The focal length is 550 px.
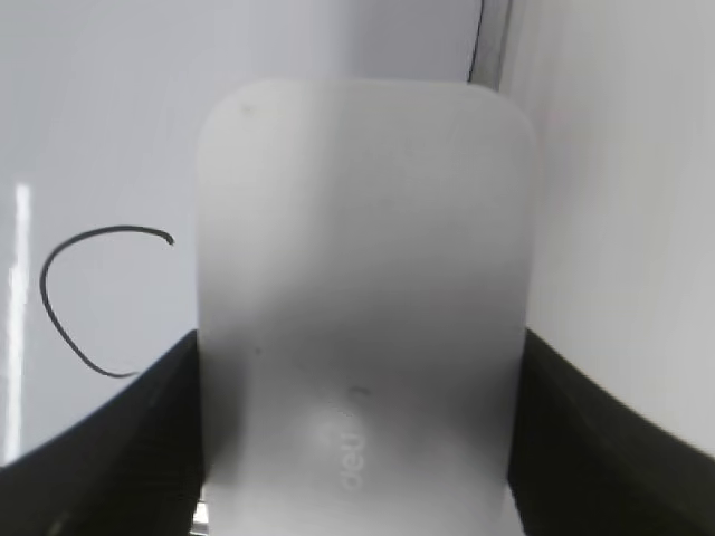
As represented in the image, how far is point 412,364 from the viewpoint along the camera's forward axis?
10.0cm

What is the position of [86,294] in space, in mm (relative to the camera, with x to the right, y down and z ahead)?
(-133, 23, 269)

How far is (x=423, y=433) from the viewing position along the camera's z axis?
10.2 cm

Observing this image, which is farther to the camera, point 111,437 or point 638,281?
point 638,281

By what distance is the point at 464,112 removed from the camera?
3.75 inches

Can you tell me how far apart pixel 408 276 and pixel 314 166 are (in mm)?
26

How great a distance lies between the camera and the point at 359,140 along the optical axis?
0.10 metres

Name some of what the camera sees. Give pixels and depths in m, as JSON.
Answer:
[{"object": "eraser", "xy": [363, 278], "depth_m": 0.098}]

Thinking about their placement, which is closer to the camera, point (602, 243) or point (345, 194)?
point (345, 194)

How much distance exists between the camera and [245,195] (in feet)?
0.32

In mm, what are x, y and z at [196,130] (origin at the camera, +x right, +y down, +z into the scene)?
(-77, -55, 258)

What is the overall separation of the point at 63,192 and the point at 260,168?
0.21 meters

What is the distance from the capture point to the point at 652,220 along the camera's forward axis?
0.866 feet

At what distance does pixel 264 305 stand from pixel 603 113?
0.22m

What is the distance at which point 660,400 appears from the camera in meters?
0.28

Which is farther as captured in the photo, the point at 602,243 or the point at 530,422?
the point at 602,243

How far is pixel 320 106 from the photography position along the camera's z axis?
95mm

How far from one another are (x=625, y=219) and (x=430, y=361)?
20.3 centimetres
